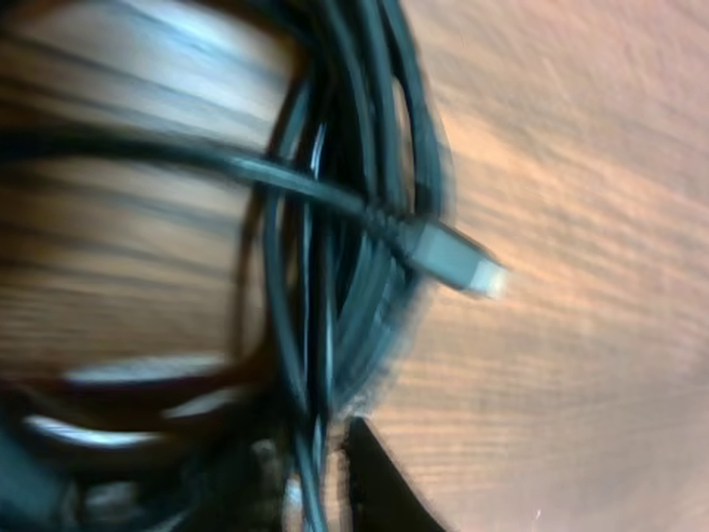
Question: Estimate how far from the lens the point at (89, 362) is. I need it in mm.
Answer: 92

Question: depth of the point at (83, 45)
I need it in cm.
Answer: 8

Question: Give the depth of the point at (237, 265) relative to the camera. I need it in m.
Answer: 0.10

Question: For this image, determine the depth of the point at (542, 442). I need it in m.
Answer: 0.19

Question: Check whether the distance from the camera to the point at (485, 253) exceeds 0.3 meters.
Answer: no

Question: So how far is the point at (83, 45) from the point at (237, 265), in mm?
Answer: 49

